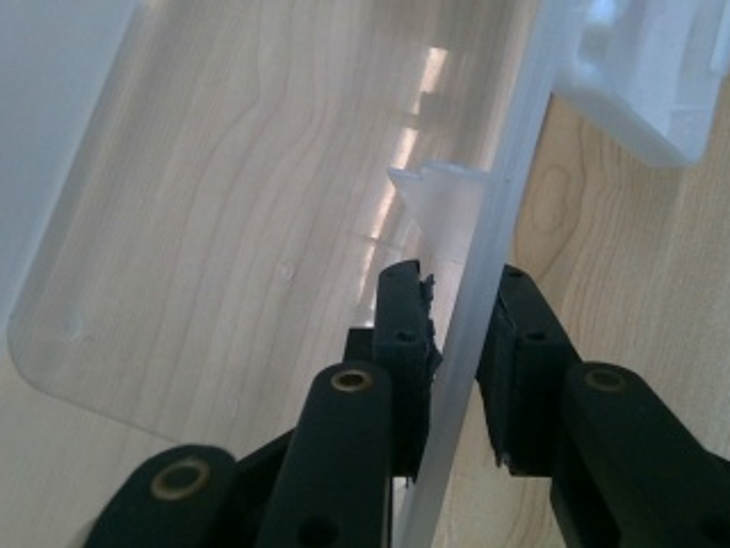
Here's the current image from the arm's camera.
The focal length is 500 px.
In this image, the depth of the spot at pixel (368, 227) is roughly 0.186 meters.
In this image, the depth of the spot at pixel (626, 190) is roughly 0.166 meters.
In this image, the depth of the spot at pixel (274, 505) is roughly 0.053 meters.
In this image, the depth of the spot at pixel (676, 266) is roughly 0.159 meters.
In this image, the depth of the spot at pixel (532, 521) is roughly 0.162 meters.
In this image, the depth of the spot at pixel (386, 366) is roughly 0.079 meters.
